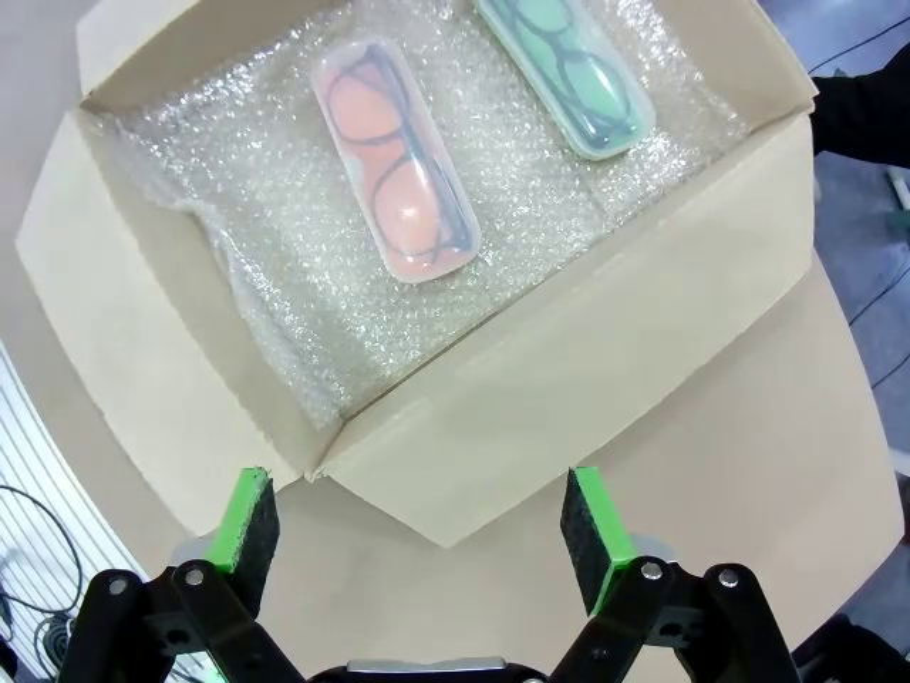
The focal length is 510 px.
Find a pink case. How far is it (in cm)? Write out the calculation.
Position in the image: (394, 158)
Edges: (348, 180), (441, 140)
Span in the image = √((441 − 348)² + (180 − 140)²) = 101 px
Physical span ≈ 6.5 cm
Depth = focal length × physical span ÷ span in the image = 510 × 6.5 ÷ 101 = 32.8 cm
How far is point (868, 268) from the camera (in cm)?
124.5
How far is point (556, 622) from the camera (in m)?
0.361
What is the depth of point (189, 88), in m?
0.280
